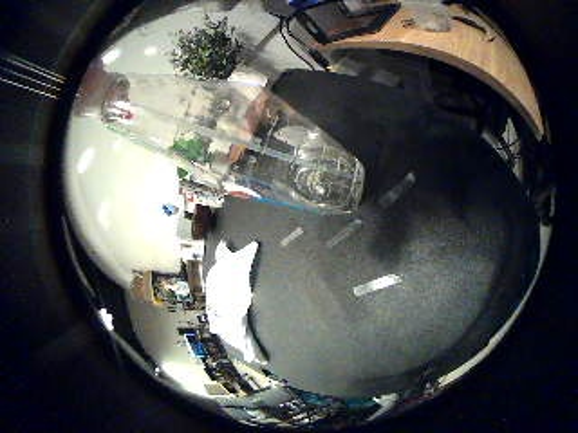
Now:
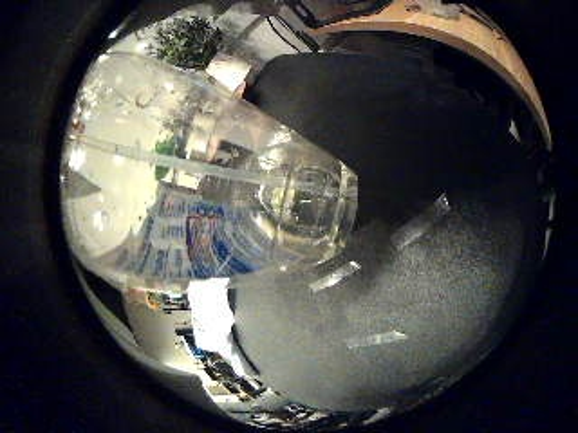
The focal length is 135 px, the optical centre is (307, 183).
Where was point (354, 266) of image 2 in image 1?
[358, 223]
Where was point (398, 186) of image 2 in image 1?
[382, 170]
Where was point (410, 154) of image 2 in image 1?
[391, 149]
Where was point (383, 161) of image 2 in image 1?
[373, 155]
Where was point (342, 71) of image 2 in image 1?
[347, 90]
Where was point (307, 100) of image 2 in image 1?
[321, 112]
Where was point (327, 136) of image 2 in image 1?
[337, 139]
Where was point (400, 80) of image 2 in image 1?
[388, 98]
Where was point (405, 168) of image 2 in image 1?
[387, 158]
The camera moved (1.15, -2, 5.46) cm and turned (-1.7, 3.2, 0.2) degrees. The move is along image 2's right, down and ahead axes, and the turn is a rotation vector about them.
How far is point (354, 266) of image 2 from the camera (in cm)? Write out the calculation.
Match in image 1: (358, 223)
Lens distortion: too large to triangulate
Depth ≈ 8.3 cm
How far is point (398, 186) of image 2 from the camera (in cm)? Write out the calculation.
Match in image 1: (382, 170)
Lens distortion: too large to triangulate
Depth ≈ 7.8 cm
